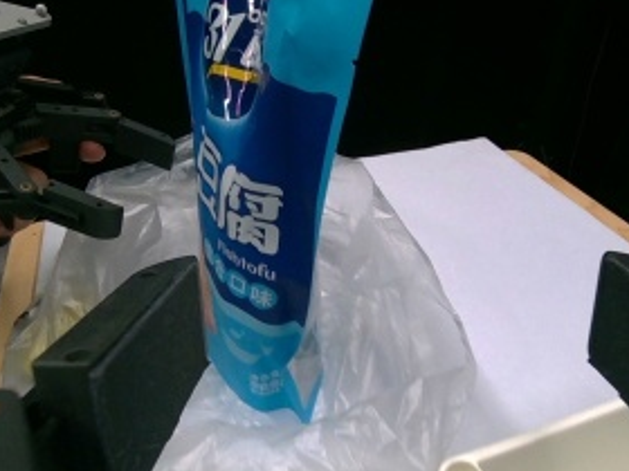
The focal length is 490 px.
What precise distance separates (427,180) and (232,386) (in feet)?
1.064

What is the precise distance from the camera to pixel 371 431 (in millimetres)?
209

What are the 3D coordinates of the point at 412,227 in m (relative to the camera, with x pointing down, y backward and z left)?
(-0.007, -0.456, -0.093)

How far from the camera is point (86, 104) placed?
342 millimetres

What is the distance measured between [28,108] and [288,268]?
20.6 centimetres

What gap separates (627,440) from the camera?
225mm

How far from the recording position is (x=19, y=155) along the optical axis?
1.061ft

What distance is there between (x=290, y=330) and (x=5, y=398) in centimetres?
19.5

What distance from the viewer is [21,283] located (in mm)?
420

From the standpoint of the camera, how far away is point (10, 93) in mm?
309

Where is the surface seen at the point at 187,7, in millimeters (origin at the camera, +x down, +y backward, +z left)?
(-106, -233, 58)

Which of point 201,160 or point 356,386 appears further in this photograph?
point 356,386

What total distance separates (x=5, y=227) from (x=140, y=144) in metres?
0.094

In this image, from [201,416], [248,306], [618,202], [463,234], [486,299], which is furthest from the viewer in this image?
[618,202]

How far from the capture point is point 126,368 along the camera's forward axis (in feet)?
0.224

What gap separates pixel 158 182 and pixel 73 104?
7.2 cm

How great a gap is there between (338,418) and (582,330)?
236 millimetres

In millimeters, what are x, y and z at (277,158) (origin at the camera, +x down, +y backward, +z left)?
(-31, -195, 14)

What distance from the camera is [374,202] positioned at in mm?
330

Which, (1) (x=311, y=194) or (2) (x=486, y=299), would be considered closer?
(1) (x=311, y=194)

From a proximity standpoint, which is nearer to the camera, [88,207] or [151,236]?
[88,207]

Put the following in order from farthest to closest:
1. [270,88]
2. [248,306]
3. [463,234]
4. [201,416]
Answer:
1. [463,234]
2. [201,416]
3. [248,306]
4. [270,88]

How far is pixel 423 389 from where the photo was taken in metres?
0.227
